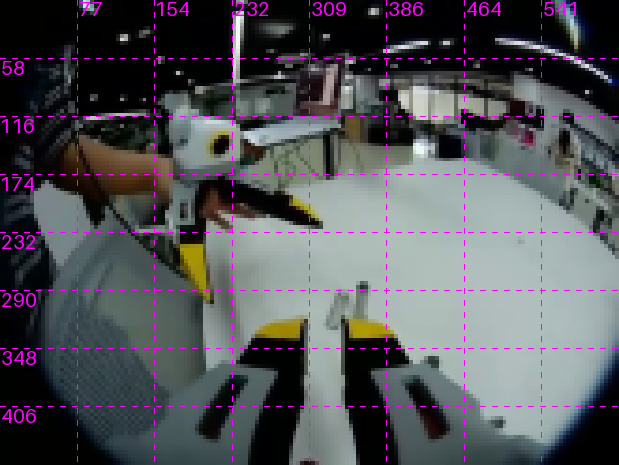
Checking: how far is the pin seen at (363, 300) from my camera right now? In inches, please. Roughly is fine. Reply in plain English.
Somewhere near 8 inches.
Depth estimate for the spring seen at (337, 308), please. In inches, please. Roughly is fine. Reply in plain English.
Close to 9 inches.
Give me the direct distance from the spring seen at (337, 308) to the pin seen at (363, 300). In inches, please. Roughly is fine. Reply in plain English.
~2 inches
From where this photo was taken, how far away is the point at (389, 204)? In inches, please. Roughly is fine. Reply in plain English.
Depth: 18 inches.
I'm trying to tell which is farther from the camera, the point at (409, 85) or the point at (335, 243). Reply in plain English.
I think the point at (409, 85).
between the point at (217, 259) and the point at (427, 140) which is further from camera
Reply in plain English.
The point at (427, 140) lies farther out.
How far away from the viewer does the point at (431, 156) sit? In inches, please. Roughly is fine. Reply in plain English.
It's 153 inches away.
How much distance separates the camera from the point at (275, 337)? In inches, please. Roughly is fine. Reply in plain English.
Maybe 3 inches.
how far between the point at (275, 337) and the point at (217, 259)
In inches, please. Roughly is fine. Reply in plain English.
Somewhere around 12 inches.
